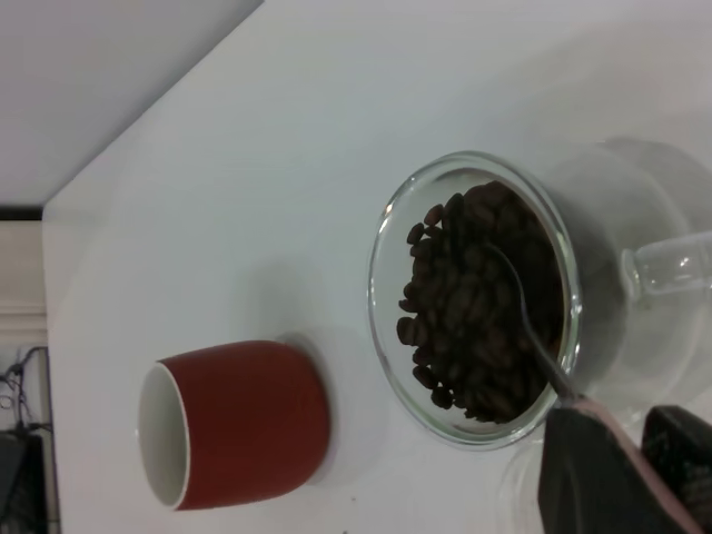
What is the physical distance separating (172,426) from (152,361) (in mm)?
240

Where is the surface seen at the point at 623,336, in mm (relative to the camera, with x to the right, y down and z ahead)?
(98, 23, 244)

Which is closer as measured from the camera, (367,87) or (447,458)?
(447,458)

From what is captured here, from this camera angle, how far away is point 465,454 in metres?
0.312

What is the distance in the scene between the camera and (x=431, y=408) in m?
0.223

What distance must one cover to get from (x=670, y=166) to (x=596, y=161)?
0.092 feet

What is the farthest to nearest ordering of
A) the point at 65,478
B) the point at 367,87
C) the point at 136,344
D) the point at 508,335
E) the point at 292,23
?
the point at 65,478 → the point at 136,344 → the point at 292,23 → the point at 367,87 → the point at 508,335

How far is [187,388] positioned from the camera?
35.0 cm

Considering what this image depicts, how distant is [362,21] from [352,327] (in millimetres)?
166

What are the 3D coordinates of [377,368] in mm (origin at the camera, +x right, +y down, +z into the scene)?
(15, 51, 361)

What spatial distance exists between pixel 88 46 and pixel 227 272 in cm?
19.1

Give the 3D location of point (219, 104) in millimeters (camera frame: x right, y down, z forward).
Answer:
(-96, -124, 498)

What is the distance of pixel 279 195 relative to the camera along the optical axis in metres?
0.435

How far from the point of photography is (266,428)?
0.364 metres

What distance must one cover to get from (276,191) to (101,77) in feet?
0.705

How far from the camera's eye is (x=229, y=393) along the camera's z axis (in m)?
0.360

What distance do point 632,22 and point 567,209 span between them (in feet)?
0.228

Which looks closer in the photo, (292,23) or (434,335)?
(434,335)

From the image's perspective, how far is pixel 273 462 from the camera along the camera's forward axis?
0.367 metres

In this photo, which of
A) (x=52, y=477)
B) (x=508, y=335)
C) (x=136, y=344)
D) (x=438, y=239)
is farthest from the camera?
(x=52, y=477)

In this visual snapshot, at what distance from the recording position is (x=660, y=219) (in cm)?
23.4

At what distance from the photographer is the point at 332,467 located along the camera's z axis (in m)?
0.398
